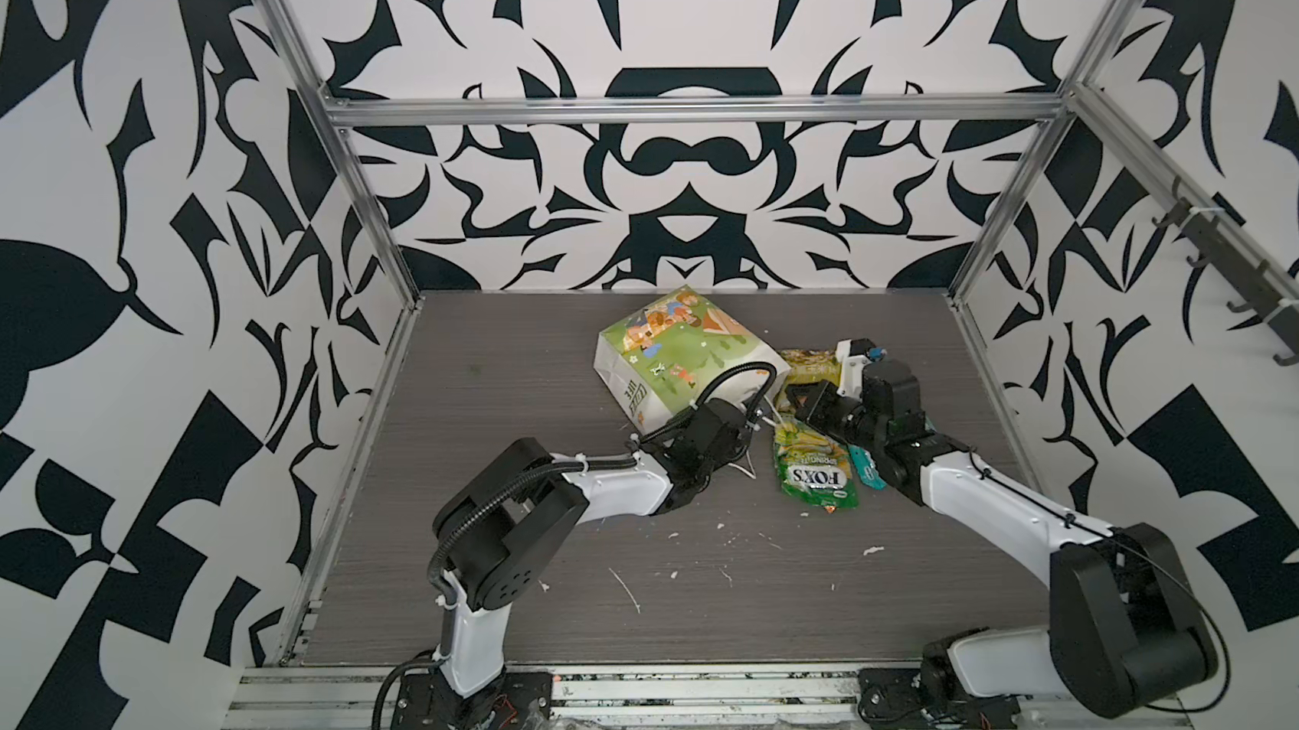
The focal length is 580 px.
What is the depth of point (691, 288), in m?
1.095
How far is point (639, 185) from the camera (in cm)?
108.4
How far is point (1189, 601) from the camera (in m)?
0.440
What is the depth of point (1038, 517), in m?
0.507
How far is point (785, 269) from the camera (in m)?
1.239
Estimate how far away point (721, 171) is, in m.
1.070
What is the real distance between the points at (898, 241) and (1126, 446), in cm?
53.6
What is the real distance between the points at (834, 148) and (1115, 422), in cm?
61.7
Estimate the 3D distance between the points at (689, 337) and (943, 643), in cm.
56.3
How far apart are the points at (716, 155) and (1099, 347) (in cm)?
68.2
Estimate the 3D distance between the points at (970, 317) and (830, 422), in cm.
68.2
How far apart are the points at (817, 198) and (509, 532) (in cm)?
87.4
